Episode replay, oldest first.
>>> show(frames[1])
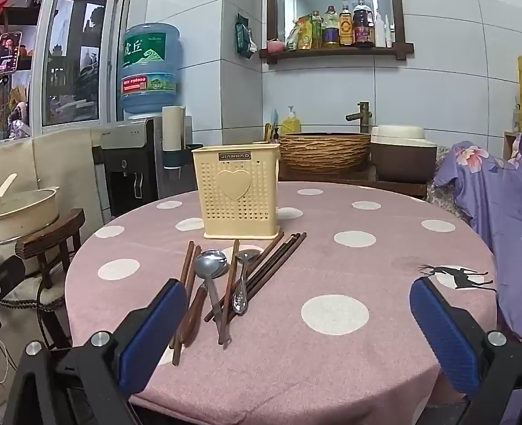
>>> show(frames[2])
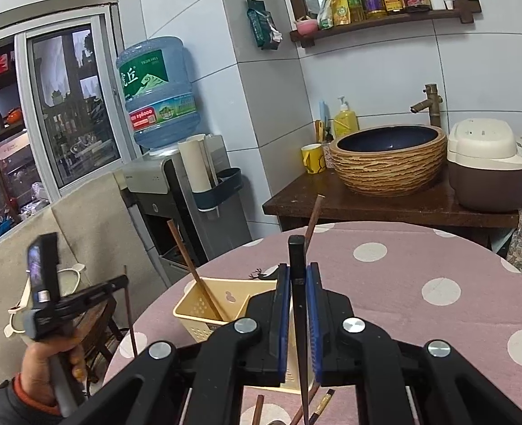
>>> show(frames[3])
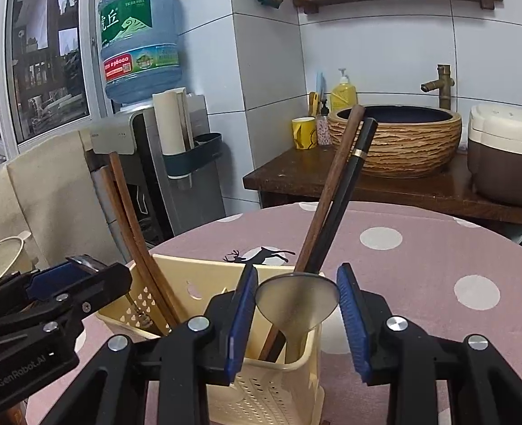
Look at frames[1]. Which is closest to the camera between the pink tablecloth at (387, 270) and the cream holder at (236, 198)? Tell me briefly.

The pink tablecloth is nearer the lens.

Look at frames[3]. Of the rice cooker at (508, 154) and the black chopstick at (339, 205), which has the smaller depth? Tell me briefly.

It looks like the black chopstick is nearer.

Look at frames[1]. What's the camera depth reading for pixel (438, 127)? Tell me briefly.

About 42 inches from the camera.

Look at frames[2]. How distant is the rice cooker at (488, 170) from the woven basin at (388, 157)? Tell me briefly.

I'd say 10 inches.

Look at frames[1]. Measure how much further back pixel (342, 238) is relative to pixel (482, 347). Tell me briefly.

16 inches more distance.

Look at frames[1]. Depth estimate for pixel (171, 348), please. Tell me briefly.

Maybe 9 inches.

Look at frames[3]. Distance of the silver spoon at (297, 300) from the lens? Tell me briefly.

Estimated at 5 inches.

